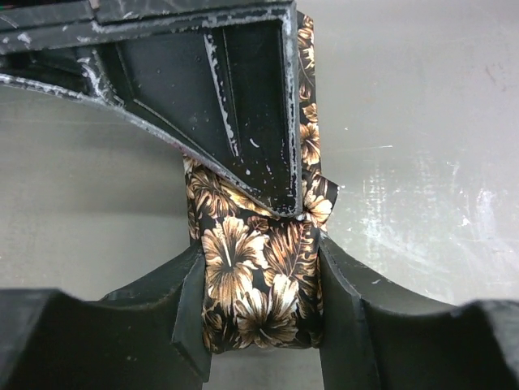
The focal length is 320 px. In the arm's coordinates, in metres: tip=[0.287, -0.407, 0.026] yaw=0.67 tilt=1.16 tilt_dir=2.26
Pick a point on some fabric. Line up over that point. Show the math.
Fabric: pixel (262, 296)
Going straight down, the gripper lands at: (265, 236)
Error right in the picture ≈ 0.002 m
Error up in the picture ≈ -0.027 m
Picture right, in the arm's axes = (cos(yaw), sin(yaw)) = (cos(0.67), sin(0.67)) = (0.784, 0.621)
Picture up, in the arm's axes = (-sin(yaw), cos(yaw)) = (-0.621, 0.784)
Move = error right × picture right + error up × picture up = 0.002 × (0.784, 0.621) + (-0.027) × (-0.621, 0.784) = (0.018, -0.020) m
Goal = tip + move = (0.287, -0.407) + (0.018, -0.020) = (0.305, -0.427) m
Distance to move = √(0.018² + (-0.020)²) = 0.027 m
Already lined up (within 0.02 m)? 0.027 ≥ 0.02, so no
